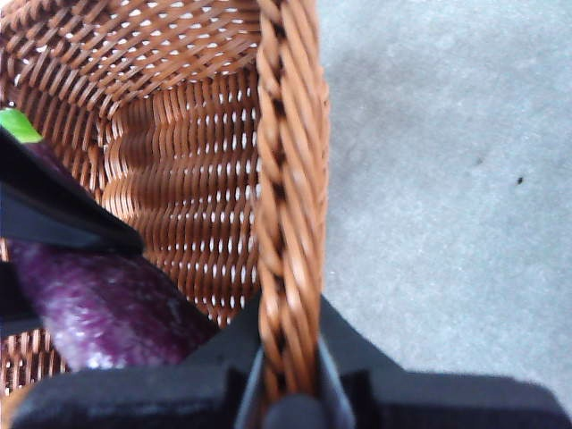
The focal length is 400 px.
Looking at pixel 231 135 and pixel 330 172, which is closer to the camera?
pixel 231 135

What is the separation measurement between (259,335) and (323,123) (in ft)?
0.176

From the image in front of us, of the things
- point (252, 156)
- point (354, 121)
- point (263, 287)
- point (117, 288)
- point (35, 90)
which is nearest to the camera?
point (263, 287)

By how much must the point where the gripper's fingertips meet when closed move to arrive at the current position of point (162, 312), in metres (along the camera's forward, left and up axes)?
(0.004, 0.045, -0.008)

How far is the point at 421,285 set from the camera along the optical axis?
24.3 cm

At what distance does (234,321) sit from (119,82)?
19.3cm

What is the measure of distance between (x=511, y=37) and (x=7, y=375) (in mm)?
344

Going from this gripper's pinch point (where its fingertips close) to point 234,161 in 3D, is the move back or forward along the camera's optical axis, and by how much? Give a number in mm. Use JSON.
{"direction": "forward", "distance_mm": 71}

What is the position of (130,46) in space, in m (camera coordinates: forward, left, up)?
(0.210, 0.084, 0.087)

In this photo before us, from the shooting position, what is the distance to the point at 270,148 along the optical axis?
98mm

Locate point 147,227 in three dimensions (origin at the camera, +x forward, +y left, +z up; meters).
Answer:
(0.227, 0.082, -0.008)

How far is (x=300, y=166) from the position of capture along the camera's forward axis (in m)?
0.095

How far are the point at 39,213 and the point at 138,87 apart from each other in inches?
5.28

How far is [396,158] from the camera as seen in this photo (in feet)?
0.859

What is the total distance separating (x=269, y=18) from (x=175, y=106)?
14.5cm

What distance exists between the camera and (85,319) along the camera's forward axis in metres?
0.128

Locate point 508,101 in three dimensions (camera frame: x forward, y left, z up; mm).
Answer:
(236, -126, 65)

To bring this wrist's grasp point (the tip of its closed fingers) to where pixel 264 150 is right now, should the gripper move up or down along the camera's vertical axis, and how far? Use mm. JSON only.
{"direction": "up", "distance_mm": 41}

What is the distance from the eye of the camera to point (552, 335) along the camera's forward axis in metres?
0.209

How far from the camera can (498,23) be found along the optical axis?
246 mm

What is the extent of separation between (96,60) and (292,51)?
16.7cm

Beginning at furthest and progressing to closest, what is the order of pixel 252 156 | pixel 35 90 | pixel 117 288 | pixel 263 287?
pixel 35 90 → pixel 252 156 → pixel 117 288 → pixel 263 287

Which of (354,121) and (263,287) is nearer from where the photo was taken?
(263,287)

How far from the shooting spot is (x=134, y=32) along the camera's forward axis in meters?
0.201

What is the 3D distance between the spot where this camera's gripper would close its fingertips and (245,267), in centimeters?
6.1

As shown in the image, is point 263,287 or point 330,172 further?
point 330,172

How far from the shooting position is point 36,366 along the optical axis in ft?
0.723
